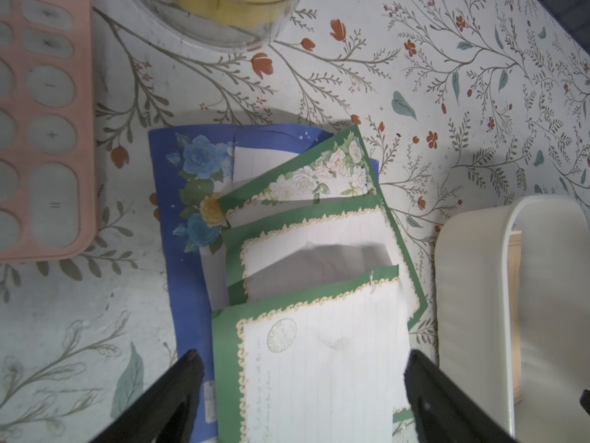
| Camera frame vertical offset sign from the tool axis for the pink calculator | Up |
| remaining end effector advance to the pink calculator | 2 in |
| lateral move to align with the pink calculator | 5 in left |
